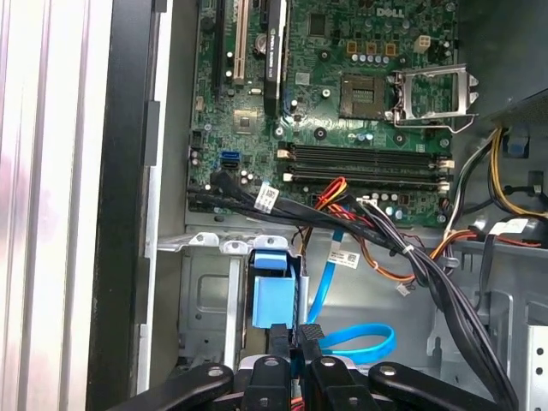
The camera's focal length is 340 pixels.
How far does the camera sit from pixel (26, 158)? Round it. Around 0.33 metres.
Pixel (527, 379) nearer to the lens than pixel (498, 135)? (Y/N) Y.
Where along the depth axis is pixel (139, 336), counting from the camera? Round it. Around 0.16 metres.
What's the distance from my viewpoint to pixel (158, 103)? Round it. Around 0.16 metres.
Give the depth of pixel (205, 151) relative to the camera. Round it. Around 0.31 metres.
